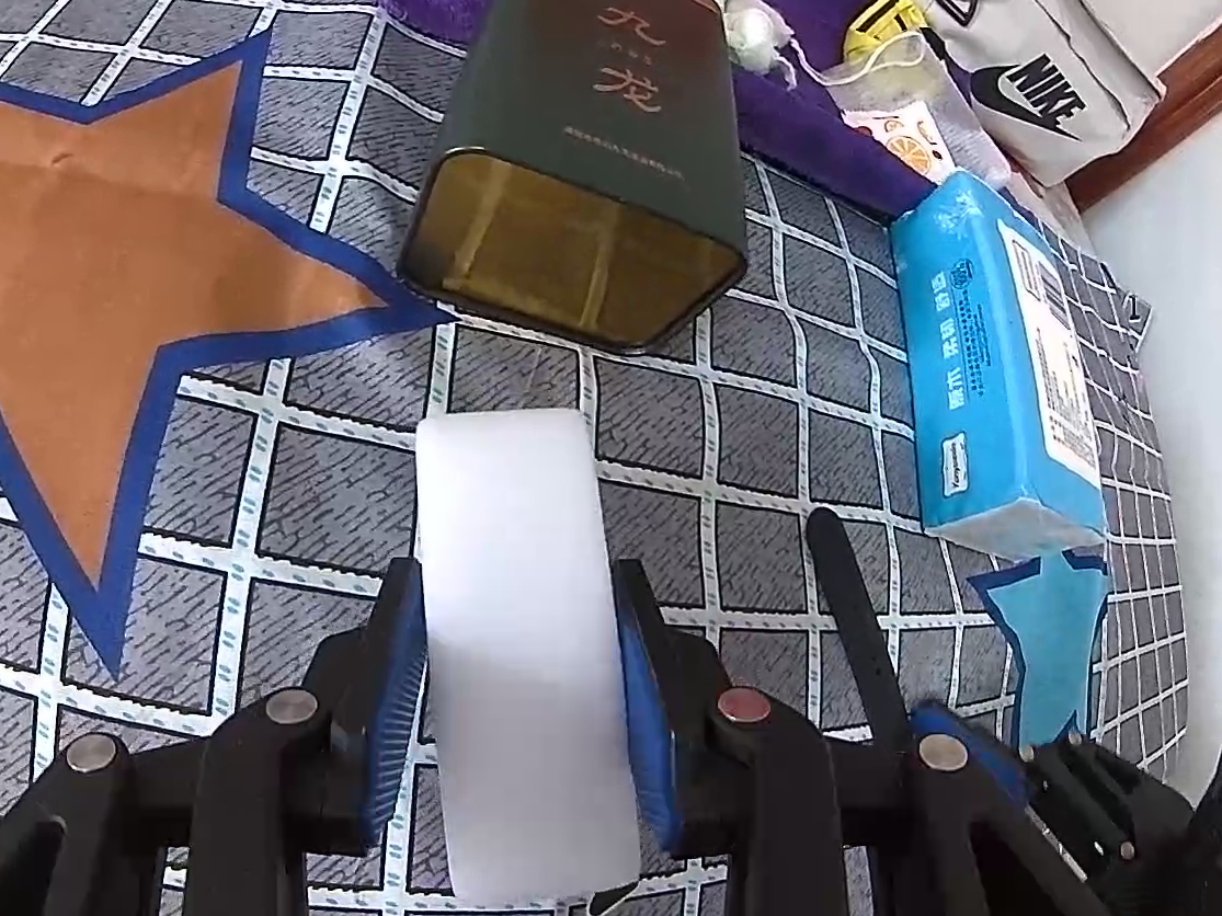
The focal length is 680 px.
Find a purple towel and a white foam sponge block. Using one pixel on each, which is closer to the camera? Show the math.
Purple towel: pixel (800, 117), depth ≈ 24.2 cm
White foam sponge block: pixel (513, 588), depth ≈ 9.8 cm
Depths: 9.8 < 24.2
Answer: white foam sponge block
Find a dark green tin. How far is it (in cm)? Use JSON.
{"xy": [590, 161], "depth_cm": 14.4}
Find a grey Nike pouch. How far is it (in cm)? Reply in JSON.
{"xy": [1029, 76], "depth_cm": 35.8}
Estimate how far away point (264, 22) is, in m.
0.204
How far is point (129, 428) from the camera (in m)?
0.144
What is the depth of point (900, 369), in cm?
25.7
